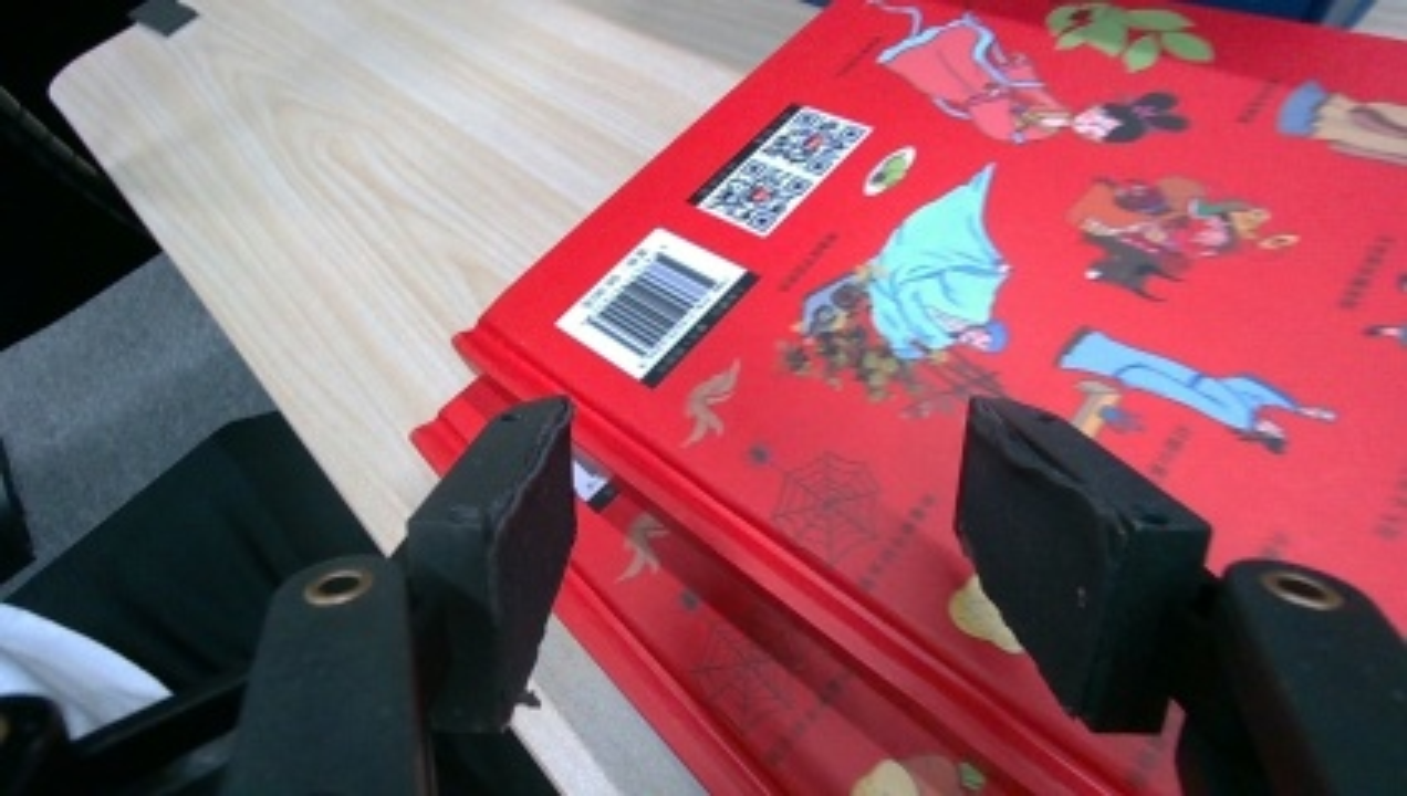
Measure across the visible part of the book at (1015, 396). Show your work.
True size ≈ 15.3 cm
Edges: (516, 396), (1392, 396)
Apparent size = 1392 - 516 = 876 px
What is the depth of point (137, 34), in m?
0.368
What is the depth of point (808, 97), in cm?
18.4
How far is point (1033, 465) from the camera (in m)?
0.077
